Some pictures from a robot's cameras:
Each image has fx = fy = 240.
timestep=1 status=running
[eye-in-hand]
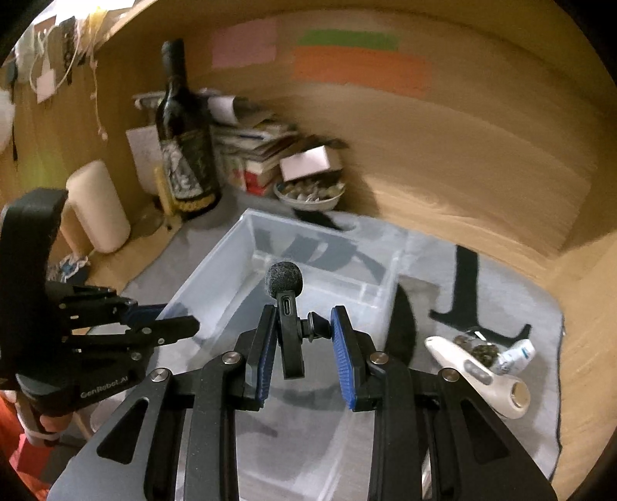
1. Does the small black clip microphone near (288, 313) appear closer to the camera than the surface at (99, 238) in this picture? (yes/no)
yes
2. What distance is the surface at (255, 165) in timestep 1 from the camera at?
approximately 320 mm
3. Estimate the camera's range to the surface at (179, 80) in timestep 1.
approximately 203 mm
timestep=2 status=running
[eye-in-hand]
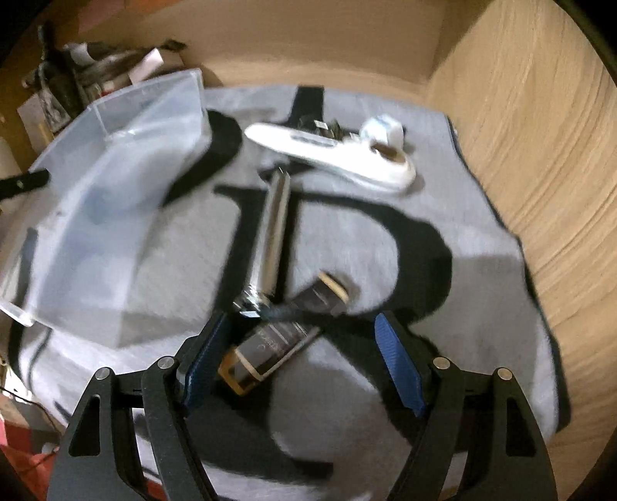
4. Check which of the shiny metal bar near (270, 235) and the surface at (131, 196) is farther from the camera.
the surface at (131, 196)
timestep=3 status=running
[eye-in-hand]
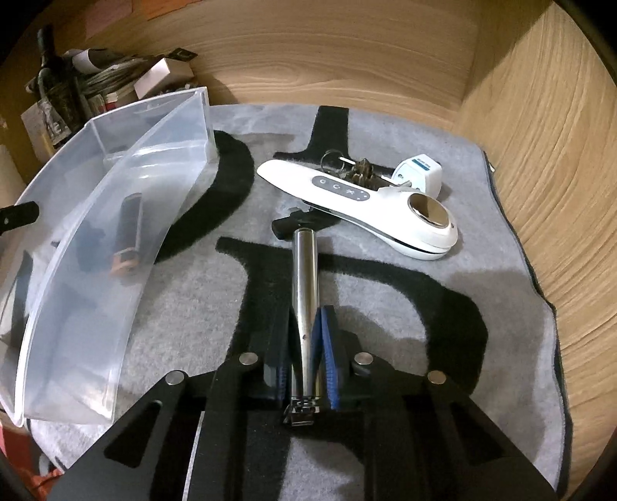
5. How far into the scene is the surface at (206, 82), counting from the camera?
approximately 295 mm
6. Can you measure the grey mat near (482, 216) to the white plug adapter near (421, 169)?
approximately 89 mm
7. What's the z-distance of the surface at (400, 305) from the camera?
approximately 131 mm
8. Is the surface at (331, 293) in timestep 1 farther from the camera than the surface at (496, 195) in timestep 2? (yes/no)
yes
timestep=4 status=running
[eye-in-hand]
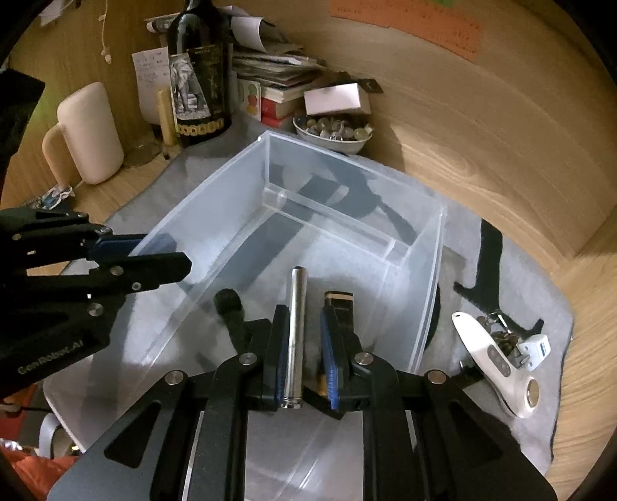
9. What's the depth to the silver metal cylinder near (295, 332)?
approximately 155 mm
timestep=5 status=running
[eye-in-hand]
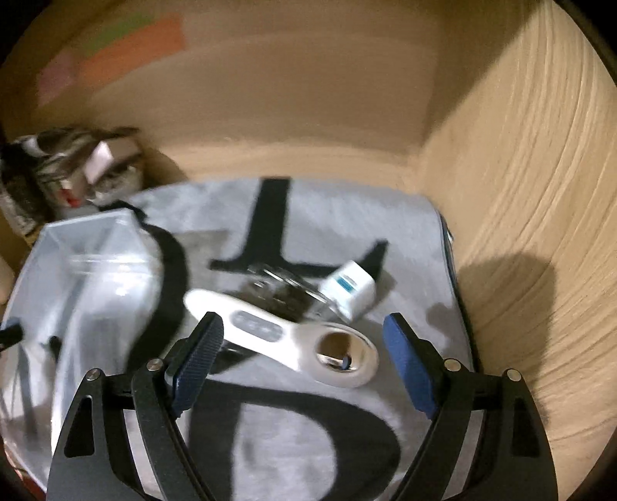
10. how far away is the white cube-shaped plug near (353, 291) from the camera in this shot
approximately 166 mm
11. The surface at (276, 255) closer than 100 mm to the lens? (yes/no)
no
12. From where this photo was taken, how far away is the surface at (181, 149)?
approximately 306 mm
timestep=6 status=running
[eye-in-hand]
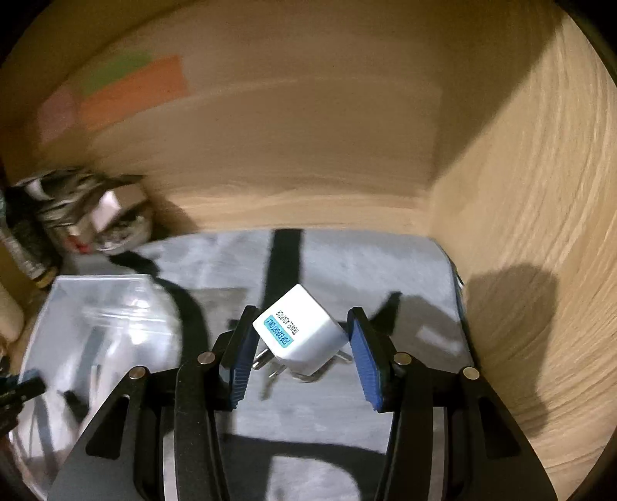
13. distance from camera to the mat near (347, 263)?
approximately 270 mm
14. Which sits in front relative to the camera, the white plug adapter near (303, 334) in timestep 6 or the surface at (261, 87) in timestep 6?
the white plug adapter near (303, 334) in timestep 6
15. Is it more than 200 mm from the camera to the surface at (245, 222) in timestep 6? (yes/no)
yes
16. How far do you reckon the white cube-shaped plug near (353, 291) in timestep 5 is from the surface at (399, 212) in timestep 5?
approximately 126 mm
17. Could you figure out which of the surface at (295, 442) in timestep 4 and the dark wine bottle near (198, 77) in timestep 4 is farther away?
the dark wine bottle near (198, 77) in timestep 4
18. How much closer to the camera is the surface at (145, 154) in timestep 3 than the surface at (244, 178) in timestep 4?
73 mm
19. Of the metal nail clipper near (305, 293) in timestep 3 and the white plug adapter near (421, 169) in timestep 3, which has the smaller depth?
the metal nail clipper
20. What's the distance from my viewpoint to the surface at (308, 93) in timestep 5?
approximately 246 mm
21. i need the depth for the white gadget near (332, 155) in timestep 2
approximately 177 mm
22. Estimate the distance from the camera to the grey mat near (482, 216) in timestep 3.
approximately 178 mm
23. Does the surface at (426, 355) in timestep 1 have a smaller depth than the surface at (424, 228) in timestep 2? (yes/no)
no
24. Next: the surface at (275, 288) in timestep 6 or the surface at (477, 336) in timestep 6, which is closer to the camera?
the surface at (477, 336) in timestep 6
